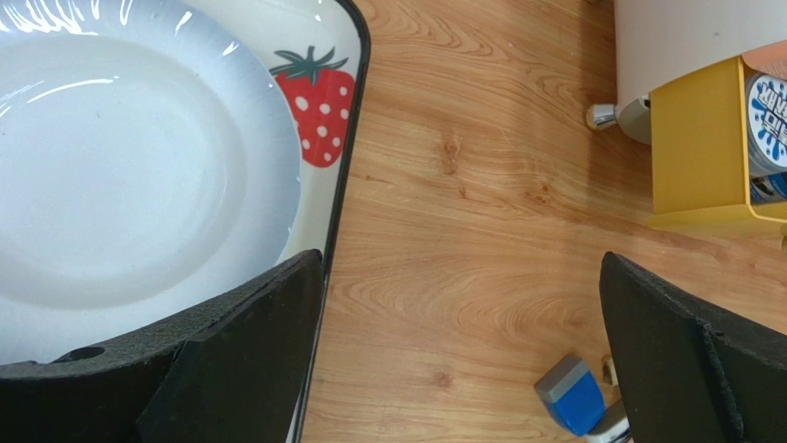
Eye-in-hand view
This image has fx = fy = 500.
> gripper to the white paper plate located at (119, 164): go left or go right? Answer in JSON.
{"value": "left"}
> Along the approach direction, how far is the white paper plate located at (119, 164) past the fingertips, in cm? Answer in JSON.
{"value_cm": 11.5}
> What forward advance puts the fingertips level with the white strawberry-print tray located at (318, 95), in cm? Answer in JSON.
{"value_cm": 19.7}
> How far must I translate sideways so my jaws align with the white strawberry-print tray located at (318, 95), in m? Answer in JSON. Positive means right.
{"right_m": -0.102}
